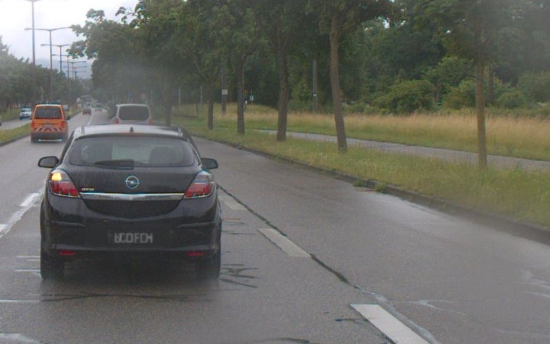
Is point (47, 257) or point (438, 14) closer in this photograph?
point (47, 257)

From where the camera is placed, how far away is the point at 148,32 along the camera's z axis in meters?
77.2

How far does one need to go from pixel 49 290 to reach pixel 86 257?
1.49 ft

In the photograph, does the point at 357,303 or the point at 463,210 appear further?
the point at 463,210

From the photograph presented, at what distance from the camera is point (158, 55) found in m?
76.5

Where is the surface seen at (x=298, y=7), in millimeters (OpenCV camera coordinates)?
(919, -6156, 41943)

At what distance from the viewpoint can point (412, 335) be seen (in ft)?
25.9

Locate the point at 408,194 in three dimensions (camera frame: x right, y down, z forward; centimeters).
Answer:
(256, 41, 2105)

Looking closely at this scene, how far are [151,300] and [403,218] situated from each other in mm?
8532

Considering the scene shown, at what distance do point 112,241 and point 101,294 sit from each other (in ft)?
1.41

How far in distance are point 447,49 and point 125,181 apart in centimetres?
1386

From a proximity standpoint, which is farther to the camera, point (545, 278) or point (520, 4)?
point (520, 4)

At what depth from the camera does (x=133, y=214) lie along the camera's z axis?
8.90 meters

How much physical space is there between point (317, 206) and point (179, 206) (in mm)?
9867

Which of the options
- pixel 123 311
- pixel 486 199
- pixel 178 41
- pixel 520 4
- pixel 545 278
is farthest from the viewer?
pixel 178 41

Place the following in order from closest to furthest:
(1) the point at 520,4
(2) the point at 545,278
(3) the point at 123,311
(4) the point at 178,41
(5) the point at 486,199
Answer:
(3) the point at 123,311 → (2) the point at 545,278 → (5) the point at 486,199 → (1) the point at 520,4 → (4) the point at 178,41

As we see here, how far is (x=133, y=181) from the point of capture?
8.82 m

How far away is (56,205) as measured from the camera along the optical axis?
8.89m

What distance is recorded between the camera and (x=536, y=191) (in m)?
17.5

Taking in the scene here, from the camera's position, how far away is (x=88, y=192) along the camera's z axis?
29.1 ft

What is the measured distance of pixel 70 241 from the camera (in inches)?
348

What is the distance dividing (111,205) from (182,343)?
1.93 meters

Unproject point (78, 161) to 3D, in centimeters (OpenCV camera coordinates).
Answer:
(-165, -8, 888)
